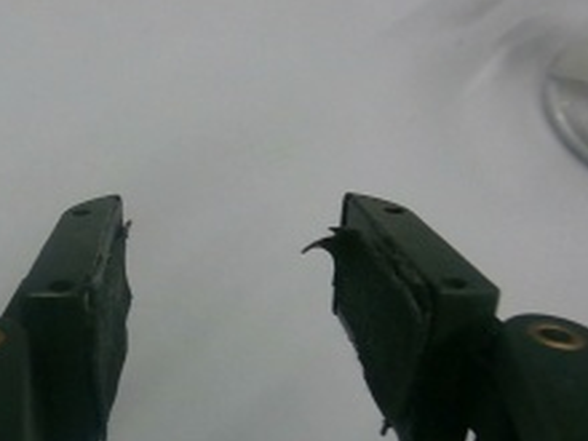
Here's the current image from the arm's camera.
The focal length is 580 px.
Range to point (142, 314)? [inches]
6.9 in
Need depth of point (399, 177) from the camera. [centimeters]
23.1 cm
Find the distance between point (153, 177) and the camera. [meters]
0.200 m
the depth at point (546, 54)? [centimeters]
29.1 cm
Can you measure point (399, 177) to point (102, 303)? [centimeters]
16.8 cm
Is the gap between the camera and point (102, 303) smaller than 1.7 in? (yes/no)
No
